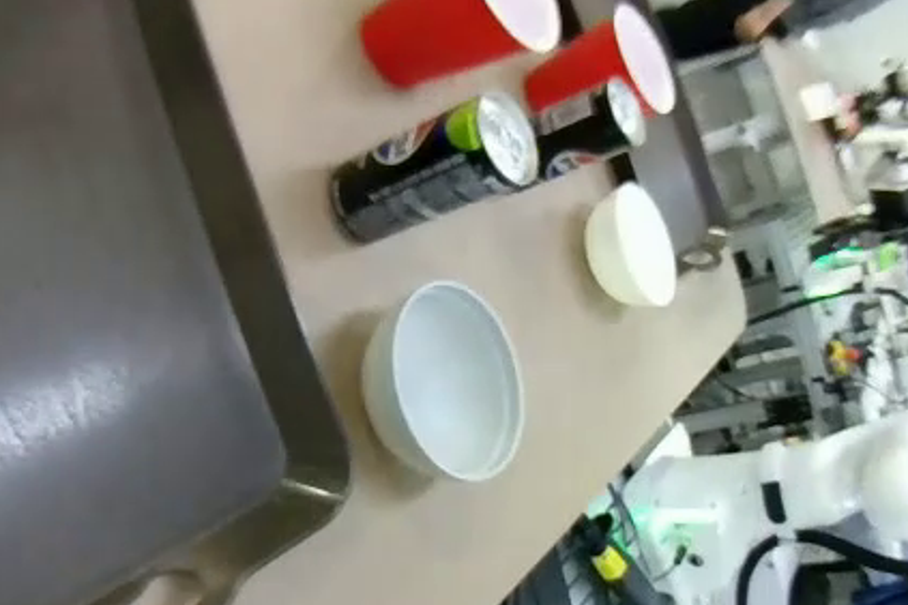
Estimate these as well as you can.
The dark can at pixel (471, 155): how wide in cm? Round it.
Answer: 5 centimetres
From the image, estimate how long the dark can at pixel (471, 155) really is.
a) 43 centimetres
b) 12 centimetres
c) 82 centimetres
d) 23 centimetres
Answer: b)
distance from camera to the white bowl at pixel (441, 372)?
a) 80 centimetres
b) 47 centimetres
Answer: b)
How far apart are the white bowl at pixel (441, 372) and the dark can at pixel (471, 155) in real space, point to point?
a) 14 centimetres
b) 24 centimetres
Answer: a)
